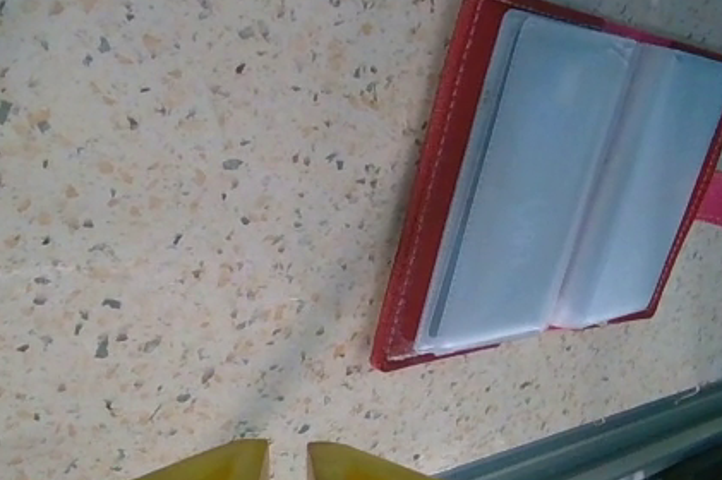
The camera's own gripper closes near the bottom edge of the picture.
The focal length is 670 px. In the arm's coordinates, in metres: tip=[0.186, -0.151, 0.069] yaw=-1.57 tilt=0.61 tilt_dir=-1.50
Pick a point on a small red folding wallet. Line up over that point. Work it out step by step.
Small red folding wallet: pixel (577, 132)
Going straight down, the gripper lands at: (121, 295)
Offset right in the picture ≈ 0.135 m
Offset up in the picture ≈ 0.015 m
Picture right, in the arm's axes = (cos(yaw), sin(yaw)) = (cos(-1.57), sin(-1.57)) = (0.001, -1.000)
Picture up, in the arm's axes = (-sin(yaw), cos(yaw)) = (1.000, 0.001)
Move = offset right × picture right + offset up × picture up = 0.135 × (0.001, -1.000) + 0.015 × (1.000, 0.001) = (0.015, -0.135) m
New position = tip + move = (0.186, -0.151) + (0.015, -0.135) = (0.201, -0.286) m
Length of the move = √(0.015² + (-0.135)²) = 0.136 m
Already lined up (within 0.02 m)? 0.136 ≥ 0.02, so no
